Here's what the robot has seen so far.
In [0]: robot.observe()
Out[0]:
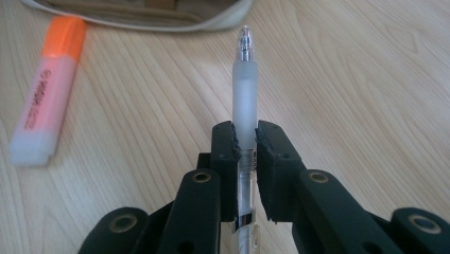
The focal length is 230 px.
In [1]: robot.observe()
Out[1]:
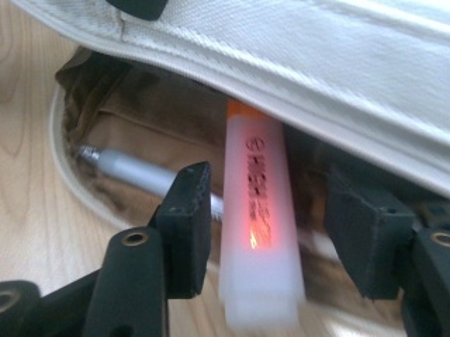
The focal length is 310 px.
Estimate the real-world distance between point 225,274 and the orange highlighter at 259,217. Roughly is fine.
2 centimetres
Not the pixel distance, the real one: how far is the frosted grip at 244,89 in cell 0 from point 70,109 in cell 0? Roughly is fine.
14 centimetres
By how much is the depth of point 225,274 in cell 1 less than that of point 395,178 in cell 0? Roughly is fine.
6 centimetres
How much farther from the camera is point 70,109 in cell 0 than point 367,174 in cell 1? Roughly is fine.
8 centimetres
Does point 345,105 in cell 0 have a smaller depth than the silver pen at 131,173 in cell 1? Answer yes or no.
no
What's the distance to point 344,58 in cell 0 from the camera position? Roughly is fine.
18 centimetres
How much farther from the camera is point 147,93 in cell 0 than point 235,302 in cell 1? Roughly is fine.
8 centimetres
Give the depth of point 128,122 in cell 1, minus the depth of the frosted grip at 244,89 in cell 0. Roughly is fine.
5 centimetres
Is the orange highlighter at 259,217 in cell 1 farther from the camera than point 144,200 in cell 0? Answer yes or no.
no
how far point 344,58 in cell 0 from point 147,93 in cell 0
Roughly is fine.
15 centimetres
